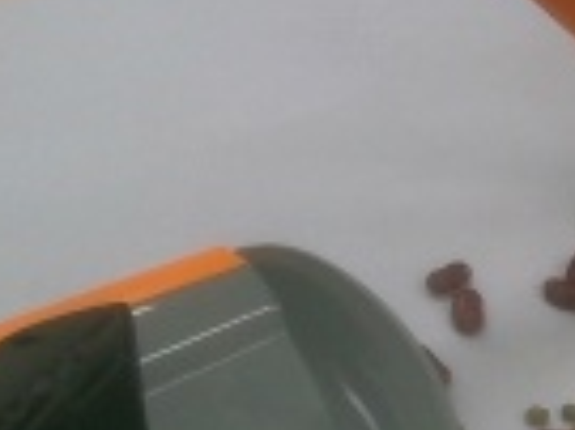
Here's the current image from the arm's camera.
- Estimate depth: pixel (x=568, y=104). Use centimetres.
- 35.2 centimetres
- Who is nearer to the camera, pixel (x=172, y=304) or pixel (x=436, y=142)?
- pixel (x=172, y=304)
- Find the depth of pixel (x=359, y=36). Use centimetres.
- 39.1 centimetres
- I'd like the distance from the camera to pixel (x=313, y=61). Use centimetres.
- 37.2 centimetres
